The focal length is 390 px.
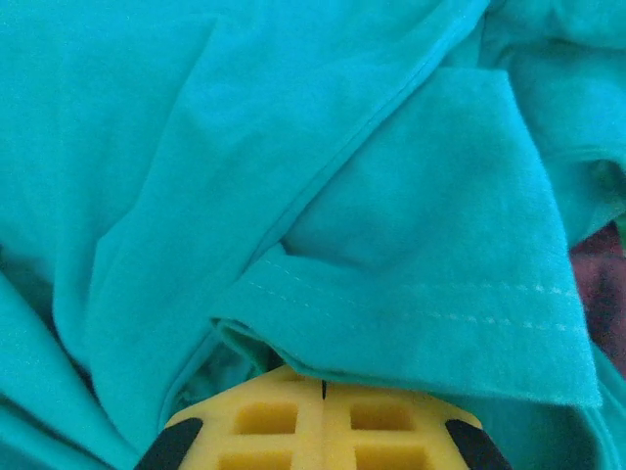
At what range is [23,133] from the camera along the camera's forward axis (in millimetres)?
127

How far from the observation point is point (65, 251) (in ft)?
0.397

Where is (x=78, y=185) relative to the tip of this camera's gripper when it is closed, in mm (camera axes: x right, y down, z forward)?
(-78, -51, 29)

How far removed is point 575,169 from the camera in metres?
0.100

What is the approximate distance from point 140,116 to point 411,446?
121mm

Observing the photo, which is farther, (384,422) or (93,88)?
(93,88)

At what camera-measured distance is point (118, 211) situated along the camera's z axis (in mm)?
123

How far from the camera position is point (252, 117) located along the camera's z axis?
11.2 centimetres

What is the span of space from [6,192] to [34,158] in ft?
0.050

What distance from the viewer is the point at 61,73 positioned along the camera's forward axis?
12.4 cm

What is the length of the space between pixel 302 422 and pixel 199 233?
65 millimetres

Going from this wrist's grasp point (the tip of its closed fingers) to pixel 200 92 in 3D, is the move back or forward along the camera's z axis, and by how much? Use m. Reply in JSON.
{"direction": "forward", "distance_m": 0.023}

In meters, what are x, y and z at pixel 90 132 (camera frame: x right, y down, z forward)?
(-0.073, -0.033, 0.123)

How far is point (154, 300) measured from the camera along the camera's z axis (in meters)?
0.110

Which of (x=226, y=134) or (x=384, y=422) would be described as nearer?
(x=384, y=422)

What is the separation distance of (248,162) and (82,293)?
7.0cm

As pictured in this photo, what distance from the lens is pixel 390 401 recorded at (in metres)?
0.070

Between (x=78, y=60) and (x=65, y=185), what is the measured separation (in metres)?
0.041

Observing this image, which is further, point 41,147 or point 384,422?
point 41,147

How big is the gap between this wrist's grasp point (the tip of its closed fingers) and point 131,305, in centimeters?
6.0

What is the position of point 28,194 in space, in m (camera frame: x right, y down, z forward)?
(-0.097, -0.014, 0.128)

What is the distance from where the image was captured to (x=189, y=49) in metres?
0.125

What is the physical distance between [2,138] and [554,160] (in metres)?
0.170

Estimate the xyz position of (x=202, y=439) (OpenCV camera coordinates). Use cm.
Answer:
(-1.7, 3.1, 5.8)
